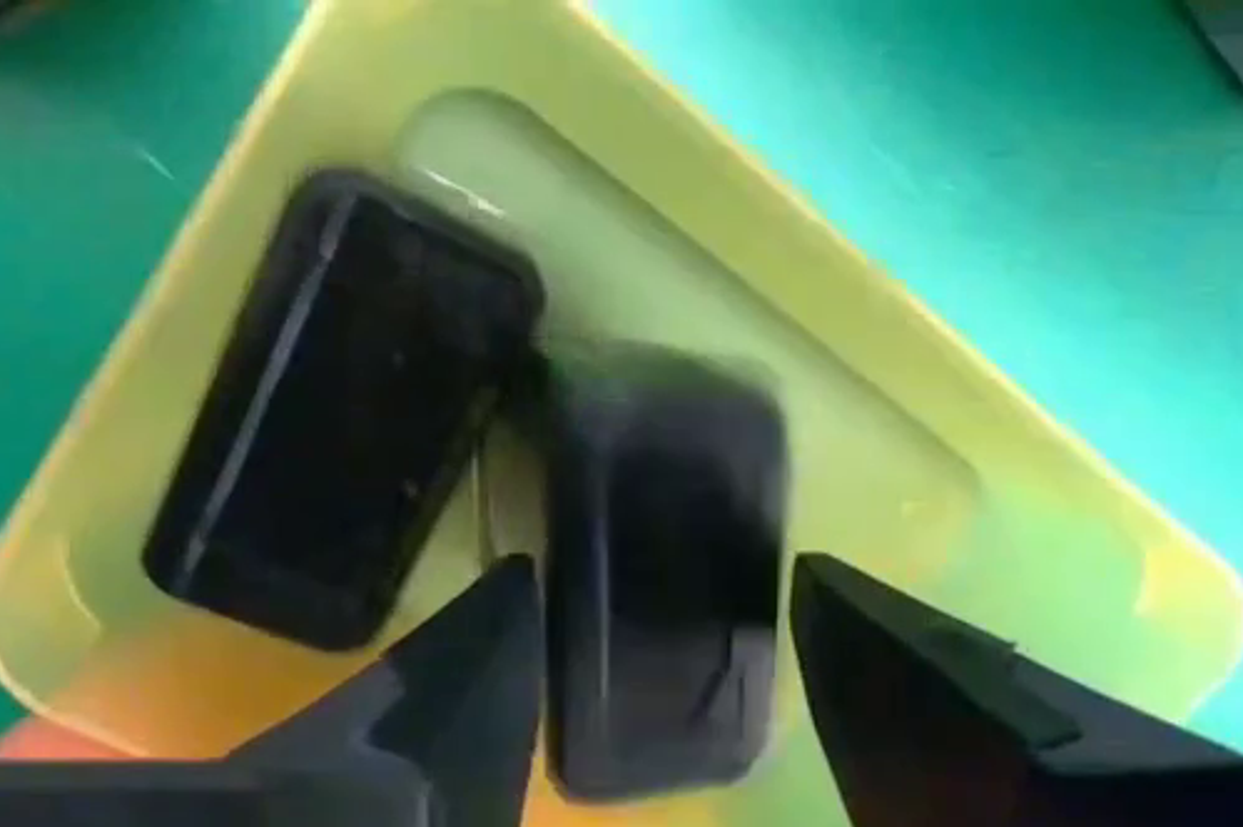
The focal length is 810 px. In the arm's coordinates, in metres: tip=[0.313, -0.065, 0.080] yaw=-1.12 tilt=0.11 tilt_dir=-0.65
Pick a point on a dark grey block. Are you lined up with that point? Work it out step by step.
Dark grey block: at (648, 561)
Where the gripper would land: (677, 589)
Offset right in the picture ≈ -0.004 m
Offset up in the picture ≈ 0.005 m
Picture right, in the arm's axes = (cos(yaw), sin(yaw)) = (cos(-1.12), sin(-1.12)) = (0.436, -0.900)
Picture up, in the arm's axes = (-sin(yaw), cos(yaw)) = (0.900, 0.436)
Move = offset right * picture right + offset up * picture up = -0.004 * (0.436, -0.900) + 0.005 * (0.900, 0.436) = (0.003, 0.006) m
Goal = tip + move = (0.313, -0.065) + (0.003, 0.006) = (0.316, -0.059) m
Distance to move = sqrt(0.003^2 + 0.006^2) = 0.007 m
Lined up (within 0.02 m)? 0.007 < 0.02, so yes
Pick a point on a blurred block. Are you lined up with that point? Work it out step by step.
Blurred block: at (648, 621)
Where the gripper would land: (677, 589)
Offset right in the picture ≈ -0.004 m
Offset up in the picture ≈ -0.002 m
Picture right, in the arm's axes = (cos(yaw), sin(yaw)) = (cos(-1.12), sin(-1.12)) = (0.436, -0.900)
Picture up, in the arm's axes = (-sin(yaw), cos(yaw)) = (0.900, 0.436)
Move = offset right * picture right + offset up * picture up = -0.004 * (0.436, -0.900) + (-0.002) * (0.900, 0.436) = (-0.004, 0.003) m
Goal = tip + move = (0.313, -0.065) + (-0.004, 0.003) = (0.309, -0.062) m
Distance to move = sqrt((-0.004)^2 + 0.003^2) = 0.005 m
Lined up (within 0.02 m)? 0.005 < 0.02, so yes
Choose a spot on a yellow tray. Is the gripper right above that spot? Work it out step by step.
Yellow tray: at (987, 427)
Where the gripper would land: (677, 589)
Offset right in the picture ≈ 0.098 m
Offset up in the picture ≈ -0.005 m (measured parallel to the ground, though from here the point appears above the landing spot)
Picture right, in the arm's axes = (cos(yaw), sin(yaw)) = (cos(-1.12), sin(-1.12)) = (0.436, -0.900)
Picture up, in the arm's axes = (-sin(yaw), cos(yaw)) = (0.900, 0.436)
Move = offset right * picture right + offset up * picture up = 0.098 * (0.436, -0.900) + (-0.005) * (0.900, 0.436) = (0.038, -0.090) m
Goal = tip + move = (0.313, -0.065) + (0.038, -0.090) = (0.351, -0.155) m
Distance to move = sqrt(0.038^2 + (-0.090)^2) = 0.098 m
Lined up (within 0.02 m)? 0.098 >= 0.02, so no
